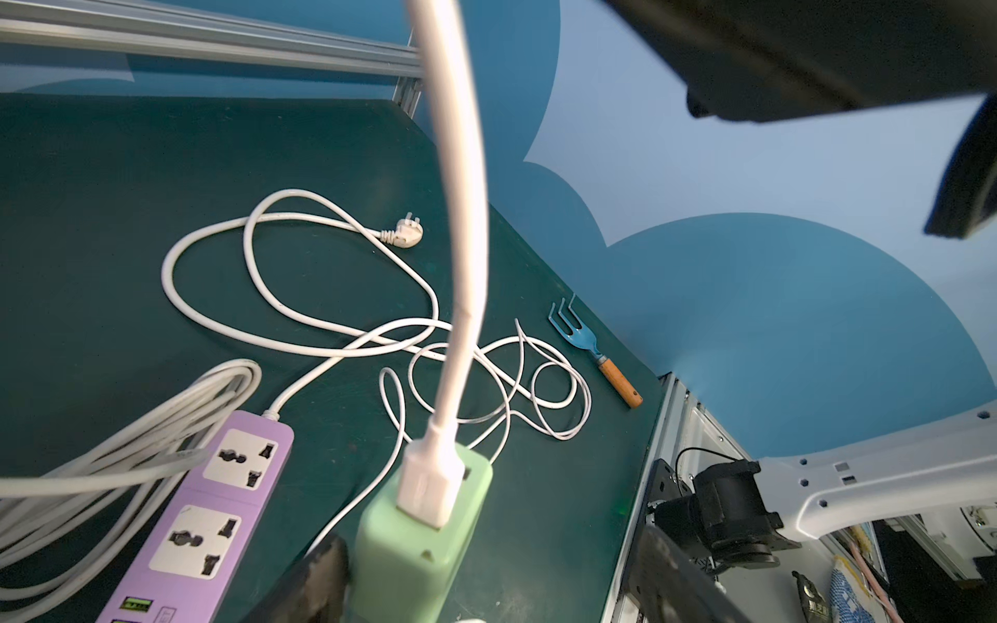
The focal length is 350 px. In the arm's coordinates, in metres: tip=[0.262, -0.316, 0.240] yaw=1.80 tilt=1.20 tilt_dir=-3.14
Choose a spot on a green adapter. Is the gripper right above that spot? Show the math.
Green adapter: pixel (409, 544)
Where the gripper would land: (334, 598)
Error right in the image ≈ -0.025 m, after correcting for the viewing angle (in raw pixels, the point is right of the landing spot)
Error up in the image ≈ -0.005 m, after correcting for the viewing angle (in raw pixels, the point is above the landing spot)
Image right, in the arm's axes = (cos(yaw), sin(yaw)) = (cos(1.80), sin(1.80)) = (-0.227, 0.974)
Image up, in the arm's axes = (-sin(yaw), cos(yaw)) = (-0.974, -0.227)
Move = error right × image right + error up × image up = -0.025 × (-0.227, 0.974) + (-0.005) × (-0.974, -0.227) = (0.011, -0.023) m
New position = tip + move = (0.262, -0.316) + (0.011, -0.023) = (0.273, -0.339) m
Distance to move = √(0.011² + (-0.023)²) = 0.025 m
Lined up (within 0.02 m)? 0.025 ≥ 0.02, so no
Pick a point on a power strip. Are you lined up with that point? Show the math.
Power strip: pixel (215, 517)
Where the gripper would land: (334, 598)
Error right in the image ≈ -0.085 m
Error up in the image ≈ 0.035 m
Image right, in the arm's axes = (cos(yaw), sin(yaw)) = (cos(1.80), sin(1.80)) = (-0.227, 0.974)
Image up, in the arm's axes = (-sin(yaw), cos(yaw)) = (-0.974, -0.227)
Move = error right × image right + error up × image up = -0.085 × (-0.227, 0.974) + 0.035 × (-0.974, -0.227) = (-0.015, -0.091) m
New position = tip + move = (0.262, -0.316) + (-0.015, -0.091) = (0.247, -0.407) m
Distance to move = √((-0.015)² + (-0.091)²) = 0.092 m
Lined up (within 0.02 m)? 0.092 ≥ 0.02, so no
